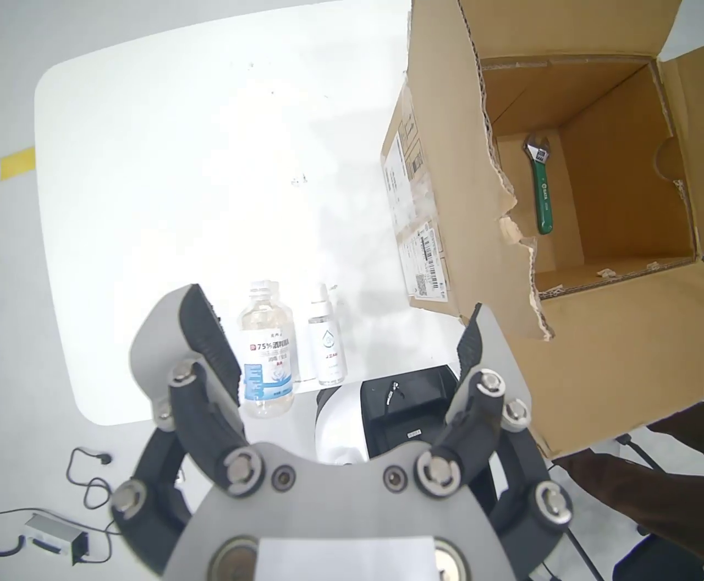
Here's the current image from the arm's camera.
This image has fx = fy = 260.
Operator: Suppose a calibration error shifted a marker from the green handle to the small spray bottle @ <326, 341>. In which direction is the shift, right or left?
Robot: left
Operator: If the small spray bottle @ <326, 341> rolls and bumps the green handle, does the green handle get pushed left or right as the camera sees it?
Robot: right
